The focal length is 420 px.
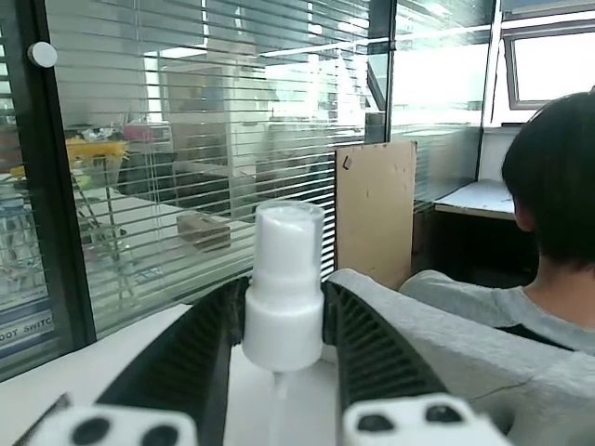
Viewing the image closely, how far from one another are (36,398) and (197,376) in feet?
1.855

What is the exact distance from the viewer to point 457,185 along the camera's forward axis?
1.702 meters

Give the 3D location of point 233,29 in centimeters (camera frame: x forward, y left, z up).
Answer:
(77.0, 13.3, 35.5)

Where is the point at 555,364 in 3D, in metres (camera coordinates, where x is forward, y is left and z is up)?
(0.287, -0.170, -0.097)

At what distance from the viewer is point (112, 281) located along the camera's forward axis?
67.7 cm

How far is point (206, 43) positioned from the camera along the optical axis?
2.398ft

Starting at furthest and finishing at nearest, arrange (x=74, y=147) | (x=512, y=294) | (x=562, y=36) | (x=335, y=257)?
(x=562, y=36)
(x=335, y=257)
(x=74, y=147)
(x=512, y=294)

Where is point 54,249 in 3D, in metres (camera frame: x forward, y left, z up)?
(0.603, 0.361, -0.038)

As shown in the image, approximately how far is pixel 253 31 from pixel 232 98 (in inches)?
5.37

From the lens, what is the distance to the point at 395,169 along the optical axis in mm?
1205

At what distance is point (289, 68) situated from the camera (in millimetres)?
891

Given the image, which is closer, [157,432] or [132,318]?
[157,432]

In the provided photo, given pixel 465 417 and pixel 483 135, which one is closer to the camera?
pixel 465 417

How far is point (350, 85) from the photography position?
1061 millimetres

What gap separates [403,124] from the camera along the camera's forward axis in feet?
4.216

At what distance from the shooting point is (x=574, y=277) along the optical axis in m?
0.416

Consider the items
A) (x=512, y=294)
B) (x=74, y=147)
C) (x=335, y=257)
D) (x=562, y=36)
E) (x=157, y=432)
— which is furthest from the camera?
(x=562, y=36)

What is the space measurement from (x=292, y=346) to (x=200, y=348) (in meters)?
0.035

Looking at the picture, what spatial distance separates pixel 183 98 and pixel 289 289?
0.672 metres

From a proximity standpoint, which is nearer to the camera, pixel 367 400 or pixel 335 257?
pixel 367 400

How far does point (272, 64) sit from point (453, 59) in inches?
34.91

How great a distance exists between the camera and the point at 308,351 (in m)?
0.129
